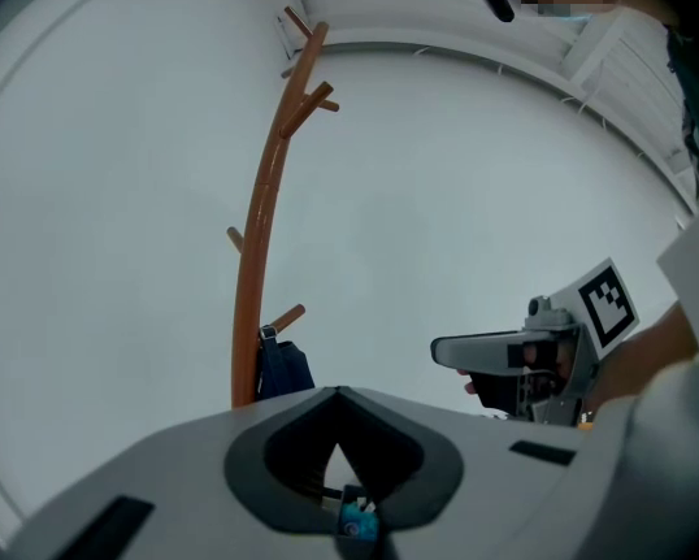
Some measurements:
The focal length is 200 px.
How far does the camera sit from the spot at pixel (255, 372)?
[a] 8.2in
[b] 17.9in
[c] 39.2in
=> [a]
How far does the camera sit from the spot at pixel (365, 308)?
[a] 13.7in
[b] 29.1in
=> [b]
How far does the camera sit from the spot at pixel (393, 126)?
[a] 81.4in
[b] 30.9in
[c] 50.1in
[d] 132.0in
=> [b]
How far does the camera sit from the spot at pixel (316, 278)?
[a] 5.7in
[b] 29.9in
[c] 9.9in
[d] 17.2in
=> [b]
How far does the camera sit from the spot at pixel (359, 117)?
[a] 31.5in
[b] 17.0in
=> [a]
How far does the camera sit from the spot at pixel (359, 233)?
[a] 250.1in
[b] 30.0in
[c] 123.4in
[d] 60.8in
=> [b]
